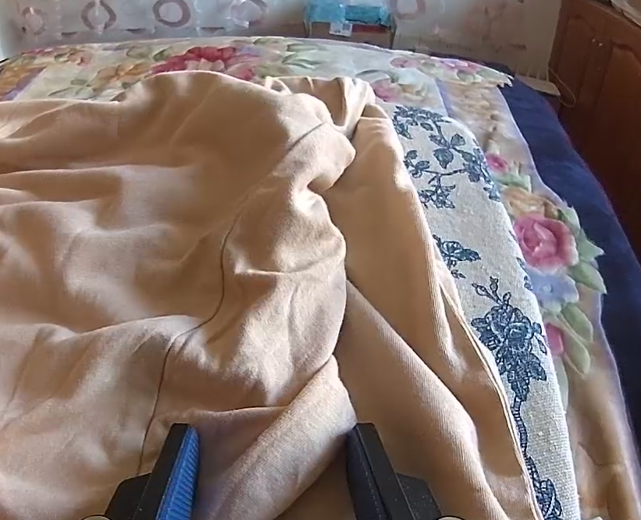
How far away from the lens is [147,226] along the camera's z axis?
0.158 m

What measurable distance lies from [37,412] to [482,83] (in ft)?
3.971

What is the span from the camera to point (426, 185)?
0.714ft

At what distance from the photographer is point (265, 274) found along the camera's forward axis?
0.443 feet

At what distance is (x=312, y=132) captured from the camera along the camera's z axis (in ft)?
0.544

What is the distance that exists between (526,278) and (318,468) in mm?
116

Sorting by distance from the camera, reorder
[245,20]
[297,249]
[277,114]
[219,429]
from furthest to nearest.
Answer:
[245,20], [277,114], [297,249], [219,429]

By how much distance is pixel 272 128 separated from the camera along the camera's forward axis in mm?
164

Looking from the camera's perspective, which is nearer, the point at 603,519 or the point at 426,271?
the point at 426,271

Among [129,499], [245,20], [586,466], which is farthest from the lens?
[245,20]

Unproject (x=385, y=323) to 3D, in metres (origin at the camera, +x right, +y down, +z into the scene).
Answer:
(0.019, 0.018, 0.138)

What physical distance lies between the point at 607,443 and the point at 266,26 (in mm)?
1860

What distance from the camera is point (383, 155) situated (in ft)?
0.617

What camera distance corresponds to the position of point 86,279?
14.5cm

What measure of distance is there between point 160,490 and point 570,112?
1989mm

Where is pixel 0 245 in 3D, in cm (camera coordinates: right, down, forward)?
(-12.4, -0.9, 15.9)

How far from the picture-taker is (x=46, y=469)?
10.3cm

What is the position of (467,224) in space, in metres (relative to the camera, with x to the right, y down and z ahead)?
(0.063, -0.016, 0.199)

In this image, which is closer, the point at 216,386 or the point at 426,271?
the point at 216,386

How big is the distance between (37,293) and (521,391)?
164 mm

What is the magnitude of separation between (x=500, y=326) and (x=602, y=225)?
67.3 centimetres

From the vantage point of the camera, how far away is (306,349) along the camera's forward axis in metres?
0.128

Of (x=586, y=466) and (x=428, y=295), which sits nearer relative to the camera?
(x=428, y=295)
